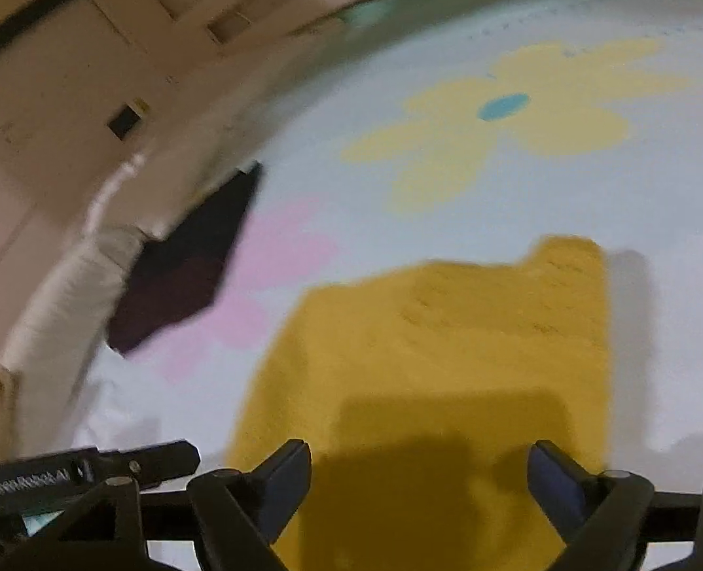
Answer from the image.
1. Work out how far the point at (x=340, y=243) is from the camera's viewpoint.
16.4 inches
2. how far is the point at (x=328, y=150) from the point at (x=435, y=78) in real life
6.0 inches
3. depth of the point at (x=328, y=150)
22.2 inches
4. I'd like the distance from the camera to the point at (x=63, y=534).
2.7 inches
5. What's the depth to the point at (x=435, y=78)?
21.3 inches
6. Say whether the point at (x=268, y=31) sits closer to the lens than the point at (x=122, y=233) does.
no
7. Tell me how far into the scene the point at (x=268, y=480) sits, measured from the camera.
4.5 inches
